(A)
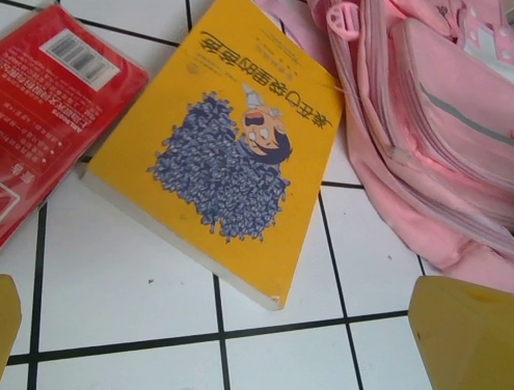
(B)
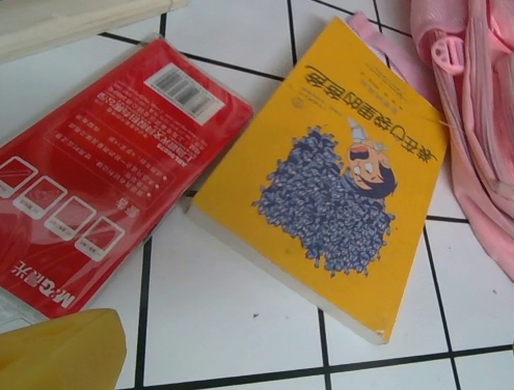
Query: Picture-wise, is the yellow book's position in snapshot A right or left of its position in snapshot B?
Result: left
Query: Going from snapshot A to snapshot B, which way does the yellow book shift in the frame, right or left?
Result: right
